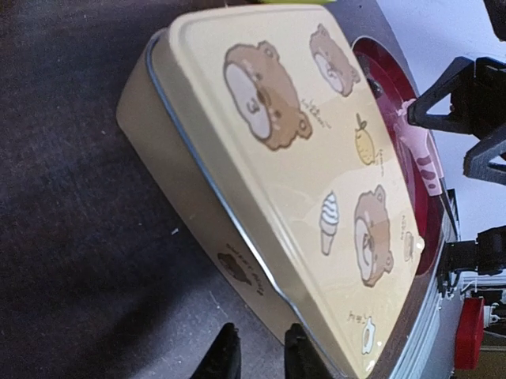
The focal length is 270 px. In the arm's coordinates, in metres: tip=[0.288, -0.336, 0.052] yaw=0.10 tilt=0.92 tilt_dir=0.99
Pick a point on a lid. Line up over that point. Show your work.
Lid: at (269, 99)
Where the gripper would land: (211, 317)
Error right in the picture ~ -0.017 m (as if seen from straight overhead; perspective puts the point's pixel right of the landing spot)
Error up in the picture ~ 0.080 m
Picture right, in the arm's axes = (cos(yaw), sin(yaw)) = (cos(0.10), sin(0.10)) = (0.995, 0.100)
Picture up, in the arm's axes = (-sin(yaw), cos(yaw)) = (-0.100, 0.995)
Move = error right * picture right + error up * picture up = -0.017 * (0.995, 0.100) + 0.080 * (-0.100, 0.995) = (-0.025, 0.078) m
Goal = tip + move = (0.288, -0.336) + (-0.025, 0.078) = (0.263, -0.258) m
Distance to move = sqrt((-0.025)**2 + 0.078**2) = 0.082 m
Already lined up (within 0.02 m)? 0.082 >= 0.02, so no
